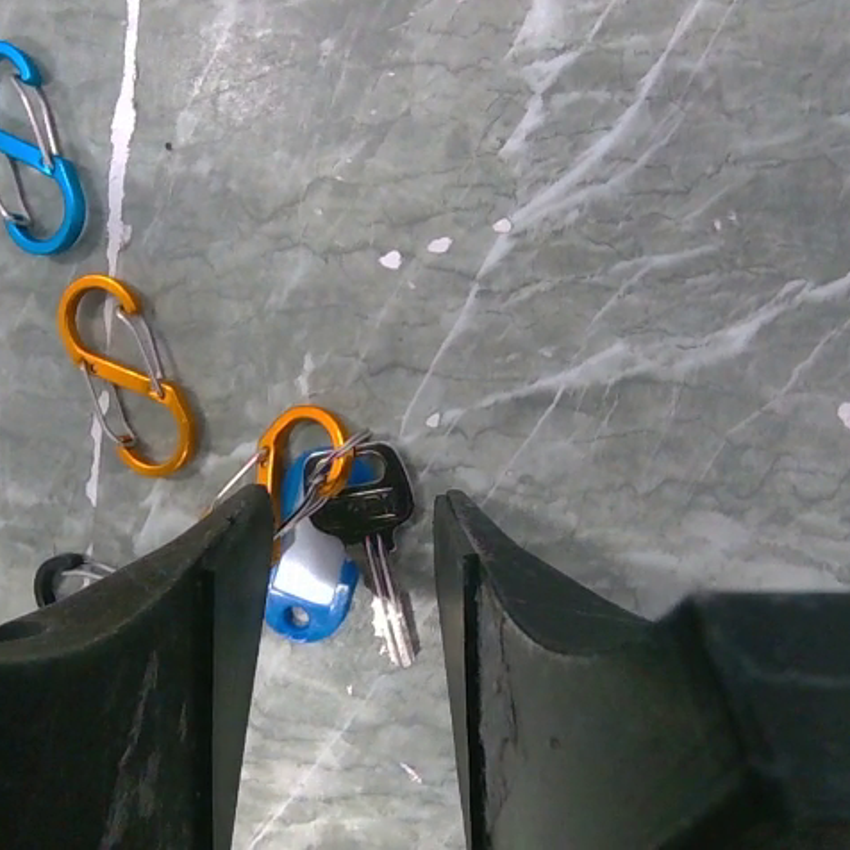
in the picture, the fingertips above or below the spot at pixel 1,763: Above.
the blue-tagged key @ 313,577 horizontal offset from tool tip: 12 millimeters left.
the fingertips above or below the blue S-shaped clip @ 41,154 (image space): Below.
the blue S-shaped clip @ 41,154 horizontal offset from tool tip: 76 millimeters left.
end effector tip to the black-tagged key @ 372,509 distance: 7 millimeters.
